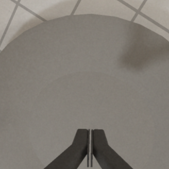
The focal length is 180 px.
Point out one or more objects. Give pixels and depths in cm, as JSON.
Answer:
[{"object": "plate", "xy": [97, 93], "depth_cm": 17.4}]

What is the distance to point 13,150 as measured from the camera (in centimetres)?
19.8

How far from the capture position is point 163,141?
6.67 inches

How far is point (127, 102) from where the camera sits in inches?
6.71

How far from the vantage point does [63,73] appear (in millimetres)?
175

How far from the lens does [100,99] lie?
0.573ft

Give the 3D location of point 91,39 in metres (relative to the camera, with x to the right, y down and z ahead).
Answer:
(0.007, -0.039, 0.154)

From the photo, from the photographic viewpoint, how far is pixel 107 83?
6.69 inches

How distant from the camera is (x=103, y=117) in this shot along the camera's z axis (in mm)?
178

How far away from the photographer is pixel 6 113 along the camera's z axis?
0.188 metres
